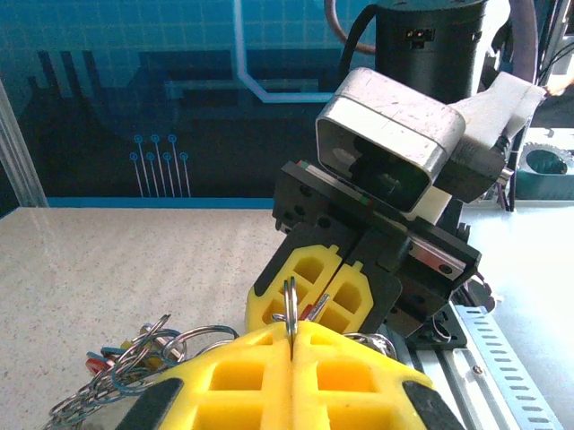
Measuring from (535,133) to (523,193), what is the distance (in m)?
0.193

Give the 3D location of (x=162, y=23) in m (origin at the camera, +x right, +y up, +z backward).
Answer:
(-0.224, 0.344, -0.623)

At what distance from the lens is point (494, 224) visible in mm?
647

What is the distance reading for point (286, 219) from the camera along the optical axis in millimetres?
194

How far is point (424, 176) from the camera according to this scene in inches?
4.52

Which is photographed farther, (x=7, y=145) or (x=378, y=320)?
(x=7, y=145)

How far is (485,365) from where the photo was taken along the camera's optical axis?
37.8 cm

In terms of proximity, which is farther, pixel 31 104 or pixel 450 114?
pixel 31 104

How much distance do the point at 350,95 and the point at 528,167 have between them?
0.825 m

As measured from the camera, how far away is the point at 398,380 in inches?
2.49

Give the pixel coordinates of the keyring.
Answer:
(290, 300)

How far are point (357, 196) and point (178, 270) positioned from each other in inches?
17.17

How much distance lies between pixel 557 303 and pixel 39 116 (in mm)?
965

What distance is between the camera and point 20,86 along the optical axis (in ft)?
2.251

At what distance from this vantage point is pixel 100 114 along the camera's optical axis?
70.8 centimetres

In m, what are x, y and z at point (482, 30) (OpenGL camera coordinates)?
(0.091, 0.086, -0.161)

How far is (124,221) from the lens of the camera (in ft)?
2.220

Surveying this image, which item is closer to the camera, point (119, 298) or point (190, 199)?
point (119, 298)
